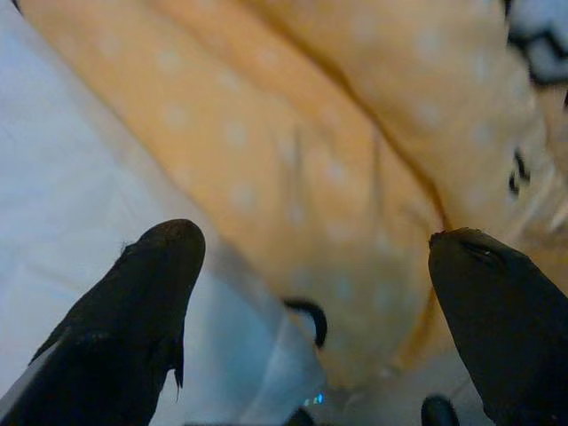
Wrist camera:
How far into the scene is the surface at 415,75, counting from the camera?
0.150m
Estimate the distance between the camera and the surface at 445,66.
0.149m
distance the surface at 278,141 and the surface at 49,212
0.112m
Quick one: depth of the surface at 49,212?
0.166m
